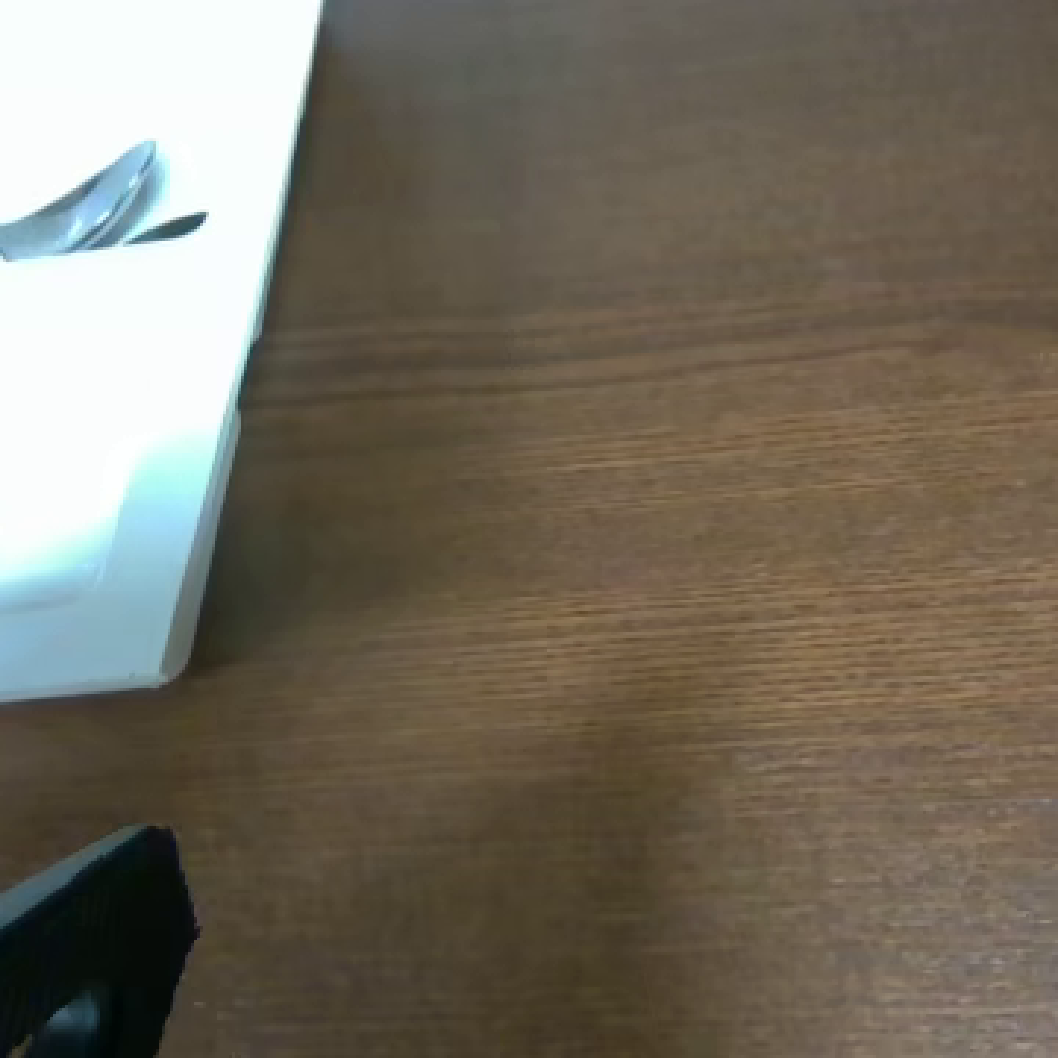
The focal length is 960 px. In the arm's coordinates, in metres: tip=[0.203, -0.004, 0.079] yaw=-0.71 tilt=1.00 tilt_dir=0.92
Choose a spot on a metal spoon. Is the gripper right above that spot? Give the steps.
Metal spoon: at (63, 224)
Where the gripper would land: (677, 994)
Error right in the image ≈ -0.189 m
Error up in the image ≈ 0.217 m
Image right, in the arm's axes = (cos(yaw), sin(yaw)) = (cos(-0.71), sin(-0.71)) = (0.758, -0.652)
Image up, in the arm's axes = (-sin(yaw), cos(yaw)) = (0.652, 0.758)
Move = error right * image right + error up * image up = -0.189 * (0.758, -0.652) + 0.217 * (0.652, 0.758) = (-0.002, 0.288) m
Target = tip + move = (0.203, -0.004) + (-0.002, 0.288) = (0.201, 0.284) m
Length of the move = sqrt((-0.002)^2 + 0.288^2) = 0.288 m
Lined up (within 0.02 m)? 0.288 >= 0.02, so no
